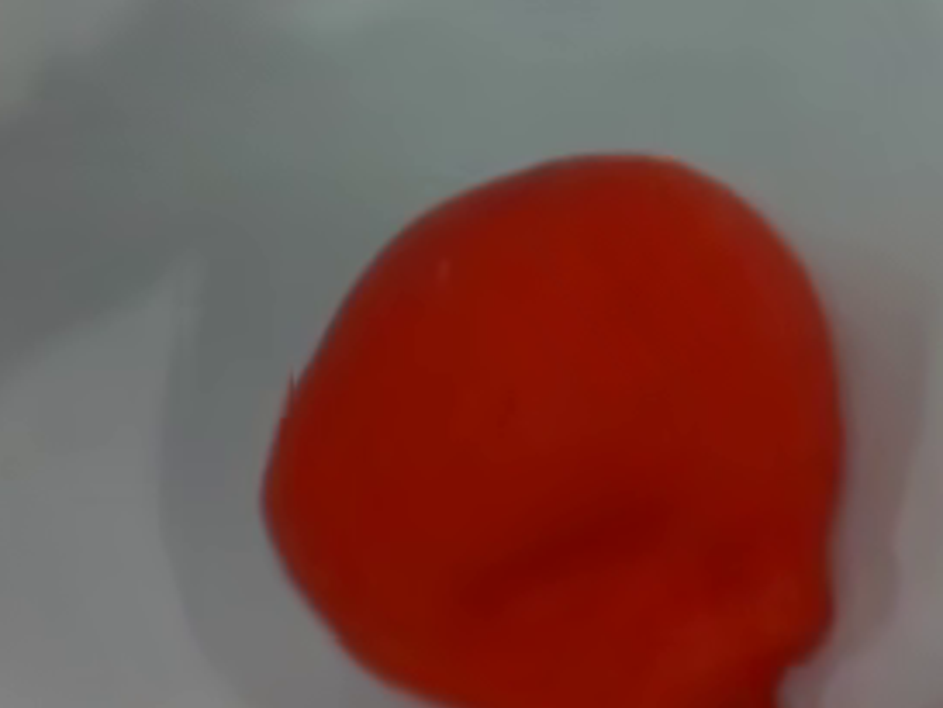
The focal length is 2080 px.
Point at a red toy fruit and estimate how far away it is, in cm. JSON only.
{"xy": [554, 471], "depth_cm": 28.2}
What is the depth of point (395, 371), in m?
0.286
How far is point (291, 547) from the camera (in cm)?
29.9
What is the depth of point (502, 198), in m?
0.299
